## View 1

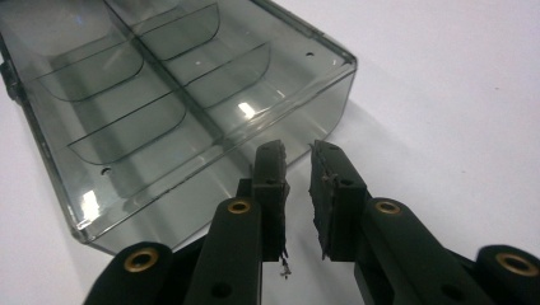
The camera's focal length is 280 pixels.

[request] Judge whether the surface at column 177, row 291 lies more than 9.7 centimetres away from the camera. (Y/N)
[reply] N
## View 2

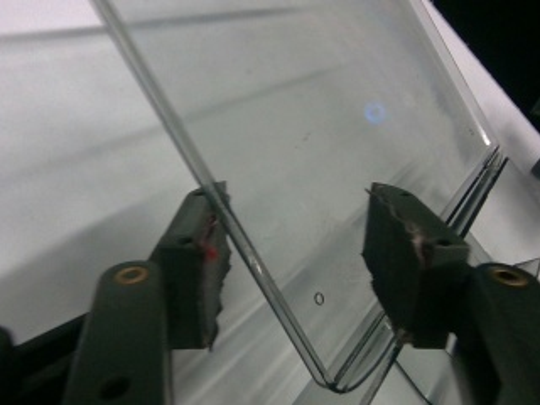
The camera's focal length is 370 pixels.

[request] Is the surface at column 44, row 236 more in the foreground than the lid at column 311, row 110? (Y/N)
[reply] Y
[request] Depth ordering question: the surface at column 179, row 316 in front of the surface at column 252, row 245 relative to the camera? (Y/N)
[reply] Y
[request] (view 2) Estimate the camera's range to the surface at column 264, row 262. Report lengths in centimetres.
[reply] 13.7 centimetres
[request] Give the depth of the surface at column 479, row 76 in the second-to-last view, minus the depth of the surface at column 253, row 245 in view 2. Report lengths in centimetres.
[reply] 4.6 centimetres
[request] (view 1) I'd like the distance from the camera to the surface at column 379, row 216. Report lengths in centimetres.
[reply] 6.7 centimetres
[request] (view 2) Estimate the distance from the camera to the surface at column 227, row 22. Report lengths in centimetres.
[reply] 19.2 centimetres
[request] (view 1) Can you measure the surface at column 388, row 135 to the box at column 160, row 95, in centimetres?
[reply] 14.4 centimetres
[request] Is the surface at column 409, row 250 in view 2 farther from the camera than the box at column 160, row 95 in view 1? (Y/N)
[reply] N
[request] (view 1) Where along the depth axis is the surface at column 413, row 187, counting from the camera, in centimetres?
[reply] 14.0 centimetres
